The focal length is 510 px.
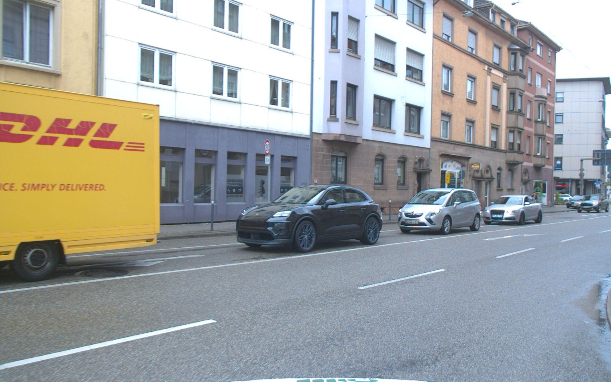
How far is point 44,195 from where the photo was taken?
25.4 ft

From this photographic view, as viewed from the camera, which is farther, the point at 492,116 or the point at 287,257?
the point at 492,116

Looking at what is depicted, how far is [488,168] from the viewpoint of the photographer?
139 ft

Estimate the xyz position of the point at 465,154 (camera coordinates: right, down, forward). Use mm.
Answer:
(11665, -2424, 38718)

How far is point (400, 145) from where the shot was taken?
31.5m

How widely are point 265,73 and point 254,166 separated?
13.1 ft

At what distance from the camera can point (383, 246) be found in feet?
46.6

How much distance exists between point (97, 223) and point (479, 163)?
126 ft

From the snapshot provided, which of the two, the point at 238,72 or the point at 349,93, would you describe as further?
the point at 349,93

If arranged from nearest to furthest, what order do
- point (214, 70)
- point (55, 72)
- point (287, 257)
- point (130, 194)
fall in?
1. point (130, 194)
2. point (287, 257)
3. point (55, 72)
4. point (214, 70)

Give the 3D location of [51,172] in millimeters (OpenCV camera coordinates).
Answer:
(-3967, -228, 7878)

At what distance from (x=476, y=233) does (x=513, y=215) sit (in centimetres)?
718

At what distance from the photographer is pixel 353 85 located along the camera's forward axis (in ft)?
87.2

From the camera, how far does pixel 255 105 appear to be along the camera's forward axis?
22.2m

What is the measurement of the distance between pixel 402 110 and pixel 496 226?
10633 millimetres

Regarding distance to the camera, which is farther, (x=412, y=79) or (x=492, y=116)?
(x=492, y=116)

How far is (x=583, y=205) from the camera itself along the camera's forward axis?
46.5 m

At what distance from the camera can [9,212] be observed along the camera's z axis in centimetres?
732

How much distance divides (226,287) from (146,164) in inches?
109

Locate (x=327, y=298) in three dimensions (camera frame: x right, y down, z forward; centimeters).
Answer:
(24, 149, 731)

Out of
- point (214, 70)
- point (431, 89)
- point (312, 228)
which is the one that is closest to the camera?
point (312, 228)

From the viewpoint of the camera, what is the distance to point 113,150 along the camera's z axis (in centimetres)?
862

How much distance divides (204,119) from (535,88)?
135 feet
